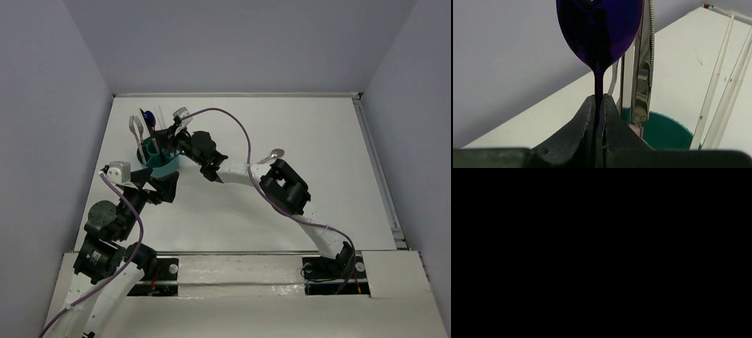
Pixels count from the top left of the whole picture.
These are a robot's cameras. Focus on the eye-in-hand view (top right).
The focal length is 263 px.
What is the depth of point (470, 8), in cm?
35.2
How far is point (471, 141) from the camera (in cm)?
44.1
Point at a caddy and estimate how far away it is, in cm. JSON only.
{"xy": [664, 134], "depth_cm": 24.6}
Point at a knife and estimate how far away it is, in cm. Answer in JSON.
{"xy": [643, 54], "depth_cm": 18.3}
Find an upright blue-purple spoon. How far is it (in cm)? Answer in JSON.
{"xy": [600, 7], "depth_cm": 11.1}
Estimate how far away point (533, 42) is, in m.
0.422
